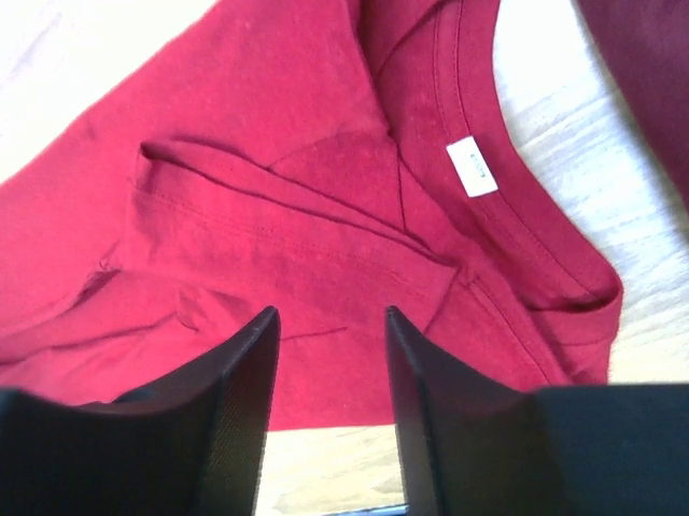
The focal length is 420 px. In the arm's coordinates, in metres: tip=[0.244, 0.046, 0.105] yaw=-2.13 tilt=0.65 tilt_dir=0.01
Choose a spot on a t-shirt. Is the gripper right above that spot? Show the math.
T-shirt: pixel (269, 166)
Where the gripper would land: (396, 248)
Offset right in the picture ≈ -0.072 m
Offset up in the picture ≈ 0.041 m
Picture right, in the arm's axes = (cos(yaw), sin(yaw)) = (cos(-2.13), sin(-2.13)) = (-0.531, -0.848)
Picture up, in the arm's axes = (-sin(yaw), cos(yaw)) = (0.848, -0.531)
Move = offset right × picture right + offset up × picture up = -0.072 × (-0.531, -0.848) + 0.041 × (0.848, -0.531) = (0.073, 0.039) m
Goal = tip + move = (0.244, 0.046) + (0.073, 0.039) = (0.317, 0.085) m
Distance to move = √(0.073² + 0.039²) = 0.083 m
Lined up (within 0.02 m)? 0.083 ≥ 0.02, so no
